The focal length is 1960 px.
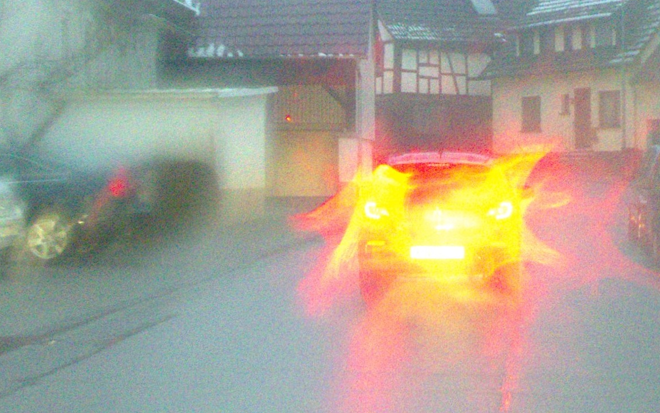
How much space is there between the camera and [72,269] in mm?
23789

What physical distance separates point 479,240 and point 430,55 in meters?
61.4

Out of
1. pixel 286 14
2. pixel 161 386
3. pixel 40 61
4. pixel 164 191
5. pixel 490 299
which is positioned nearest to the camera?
pixel 161 386

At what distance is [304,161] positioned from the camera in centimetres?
5021

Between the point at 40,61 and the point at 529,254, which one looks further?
the point at 40,61

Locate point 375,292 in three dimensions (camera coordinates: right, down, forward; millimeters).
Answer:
(429, 809, 18664)

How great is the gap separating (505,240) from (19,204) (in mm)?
5864

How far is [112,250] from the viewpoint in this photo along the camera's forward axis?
78.1ft

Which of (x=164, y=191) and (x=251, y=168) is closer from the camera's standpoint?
(x=164, y=191)

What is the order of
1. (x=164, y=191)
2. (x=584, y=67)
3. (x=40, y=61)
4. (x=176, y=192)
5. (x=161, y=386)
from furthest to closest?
(x=584, y=67) → (x=40, y=61) → (x=176, y=192) → (x=164, y=191) → (x=161, y=386)

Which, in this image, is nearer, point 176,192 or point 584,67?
point 176,192

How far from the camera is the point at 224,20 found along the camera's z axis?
153 feet

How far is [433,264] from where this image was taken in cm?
1865

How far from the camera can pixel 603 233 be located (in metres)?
18.5

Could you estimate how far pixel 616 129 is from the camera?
72212 mm

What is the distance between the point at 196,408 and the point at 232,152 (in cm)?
2209

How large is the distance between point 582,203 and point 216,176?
13267 mm

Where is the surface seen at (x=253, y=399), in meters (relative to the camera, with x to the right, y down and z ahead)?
(-0.45, 1.13, 11.60)

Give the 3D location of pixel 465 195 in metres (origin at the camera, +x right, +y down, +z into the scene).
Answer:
(1.29, -0.11, 18.65)

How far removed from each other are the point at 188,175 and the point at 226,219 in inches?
124

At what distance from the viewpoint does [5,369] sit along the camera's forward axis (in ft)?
43.3

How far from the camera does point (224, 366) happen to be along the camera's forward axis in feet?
43.5

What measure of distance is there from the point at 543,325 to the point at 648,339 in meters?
3.02
